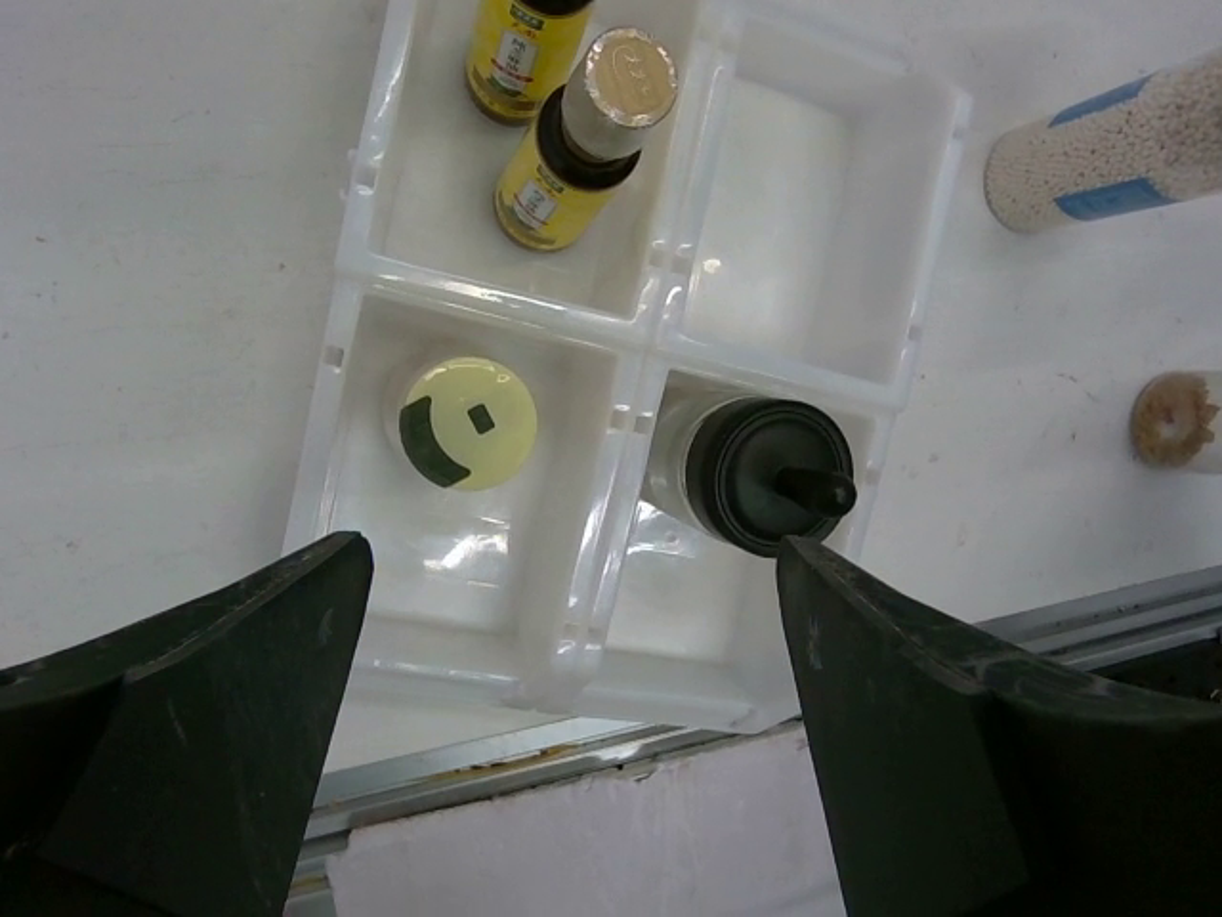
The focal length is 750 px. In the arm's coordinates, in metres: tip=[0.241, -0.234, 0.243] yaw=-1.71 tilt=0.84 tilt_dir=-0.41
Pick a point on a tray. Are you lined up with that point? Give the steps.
Tray: pixel (821, 211)
Spot straight below the gripper: (485, 484)
Offset right in the image ≈ 0.191 m
Offset up in the image ≈ 0.129 m
Image right, in the arm's axes = (cos(yaw), sin(yaw)) = (cos(-1.71), sin(-1.71)) = (-0.139, -0.990)
Image up, in the arm's axes = (-sin(yaw), cos(yaw)) = (0.990, -0.139)
Move = offset right * image right + offset up * image up = 0.191 * (-0.139, -0.990) + 0.129 * (0.990, -0.139) = (0.101, -0.207) m
Goal = tip + move = (0.241, -0.234) + (0.101, -0.207) = (0.342, -0.441) m
Distance to move = sqrt(0.101^2 + (-0.207)^2) = 0.230 m
Lined up (within 0.02 m)? 0.230 >= 0.02, so no
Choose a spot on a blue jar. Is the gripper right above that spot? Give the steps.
Blue jar: pixel (1110, 146)
Spot straight below the gripper: (485, 484)
Offset right in the image ≈ 0.290 m
Offset up in the image ≈ 0.148 m
Image right, in the arm's axes = (cos(yaw), sin(yaw)) = (cos(-1.71), sin(-1.71)) = (-0.139, -0.990)
Image up, in the arm's axes = (-sin(yaw), cos(yaw)) = (0.990, -0.139)
Move = offset right * image right + offset up * image up = 0.290 * (-0.139, -0.990) + 0.148 * (0.990, -0.139) = (0.106, -0.308) m
Goal = tip + move = (0.241, -0.234) + (0.106, -0.308) = (0.347, -0.542) m
Distance to move = sqrt(0.106^2 + (-0.308)^2) = 0.326 m
Lined up (within 0.02 m)? 0.326 >= 0.02, so no
